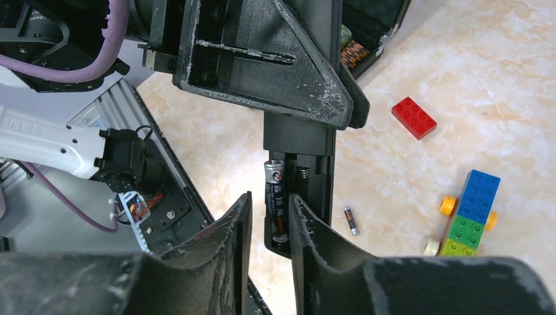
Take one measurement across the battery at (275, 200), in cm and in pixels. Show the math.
Physical size ~ 4.4 cm
Edges: (274, 159), (278, 242)
Apparent size = sqrt((278 - 274)**2 + (242 - 159)**2) = 83 px
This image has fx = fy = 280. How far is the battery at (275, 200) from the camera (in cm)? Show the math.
Depth = focal length * physical size / apparent size = 280 * 4.4 / 83 = 14.8 cm
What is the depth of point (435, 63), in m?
0.479
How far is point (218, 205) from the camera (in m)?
0.500
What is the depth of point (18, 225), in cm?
61.3
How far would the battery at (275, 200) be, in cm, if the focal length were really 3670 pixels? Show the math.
Depth = focal length * physical size / apparent size = 3670 * 4.4 / 83 = 194.6 cm
